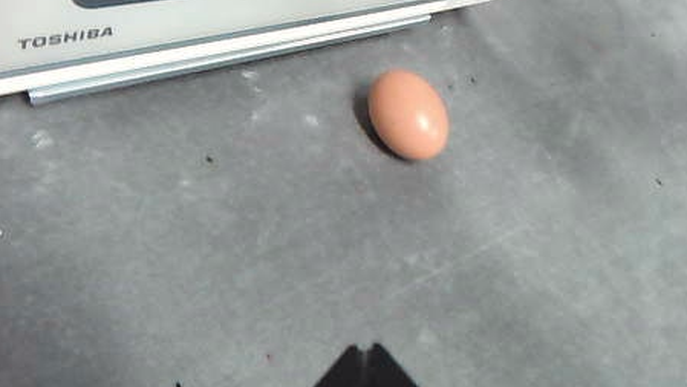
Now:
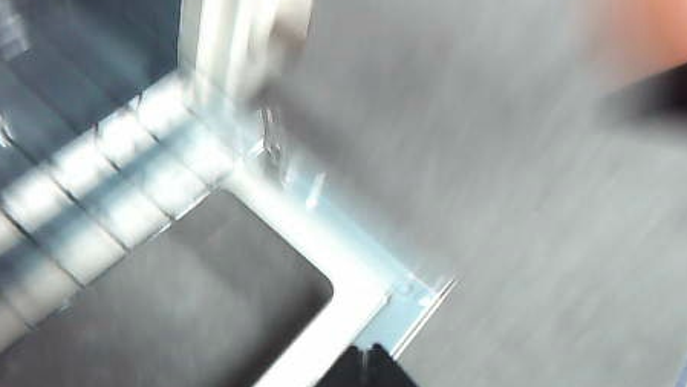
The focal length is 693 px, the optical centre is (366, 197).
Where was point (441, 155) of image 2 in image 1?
[590, 115]
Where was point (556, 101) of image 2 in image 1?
[685, 117]
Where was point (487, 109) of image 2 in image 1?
[631, 99]
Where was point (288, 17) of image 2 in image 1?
out of view
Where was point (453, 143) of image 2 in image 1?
[601, 110]
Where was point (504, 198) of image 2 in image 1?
[633, 164]
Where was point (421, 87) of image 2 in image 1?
[583, 64]
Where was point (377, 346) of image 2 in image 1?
on the gripper
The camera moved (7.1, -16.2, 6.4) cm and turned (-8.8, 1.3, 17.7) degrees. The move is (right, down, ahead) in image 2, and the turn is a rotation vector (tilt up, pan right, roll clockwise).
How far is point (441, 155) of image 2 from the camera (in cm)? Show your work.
Match in image 1: (590, 115)
Lens distortion: small
Without the rotation = (590, 115) rotated by (8.8, -1.3, -17.7) degrees = (528, -58)
Parallax in y = -58 - 155 = -213 px
Pixels from centre = -58 - 197 = -255 px
Depth = (focal length × move down - pixels from centre × move ahead) / parallax = (693 × (-16.2) - (-255) × 6.4) / (-213) = (-11226.6 - (-1632)) / (-213) = -9594.6 / (-213) = 45.0 cm
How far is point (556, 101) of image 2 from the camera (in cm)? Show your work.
Match in image 1: (685, 117)
Lens distortion: small
Without the rotation = (685, 117) rotated by (8.8, -1.3, -17.7) degrees = (622, -86)
Parallax in y = -86 - 101 = -187 px
Pixels from centre = -86 - 197 = -283 px
Depth = (focal length × move down - pixels from centre × move ahead) / parallax = (693 × (-16.2) - (-283) × 6.4) / (-187) = (-11226.6 - (-1811.2)) / (-187) = -9415.4 / (-187) = 50.3 cm
